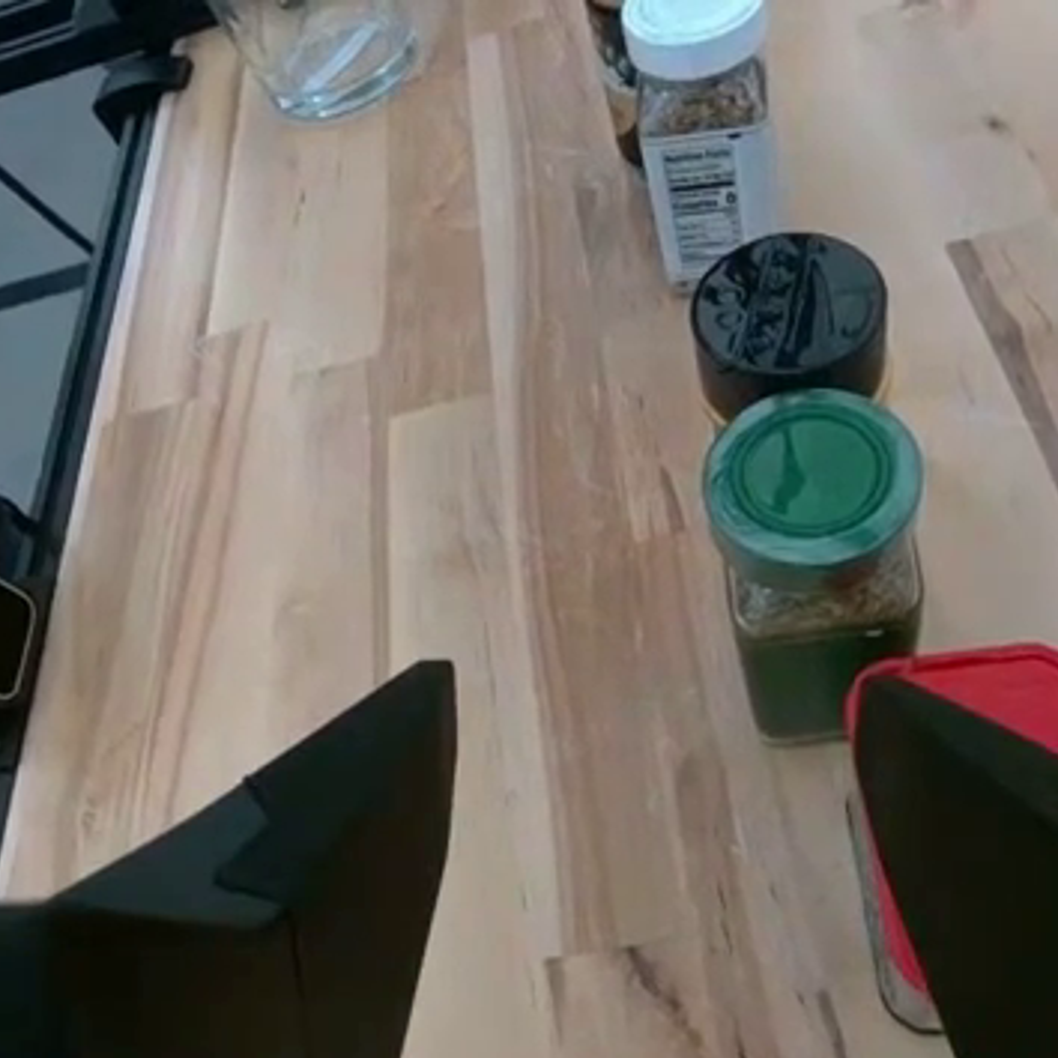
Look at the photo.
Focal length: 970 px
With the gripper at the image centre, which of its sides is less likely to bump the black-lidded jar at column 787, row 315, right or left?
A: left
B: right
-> A
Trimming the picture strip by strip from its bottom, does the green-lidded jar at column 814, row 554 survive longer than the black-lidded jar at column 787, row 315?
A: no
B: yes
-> A
